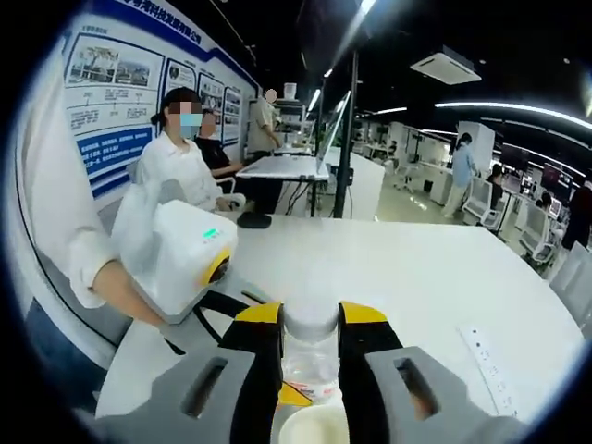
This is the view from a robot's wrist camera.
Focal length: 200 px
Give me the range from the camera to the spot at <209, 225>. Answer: Relative to the camera, the spot at <209, 225> sits at a depth of 10 centimeters.
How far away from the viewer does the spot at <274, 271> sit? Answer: The spot at <274, 271> has a depth from the camera of 37 centimeters.
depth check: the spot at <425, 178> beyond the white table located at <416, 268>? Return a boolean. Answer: True
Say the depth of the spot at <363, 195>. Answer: Along the camera's viewing axis, the spot at <363, 195> is 206 centimeters out.
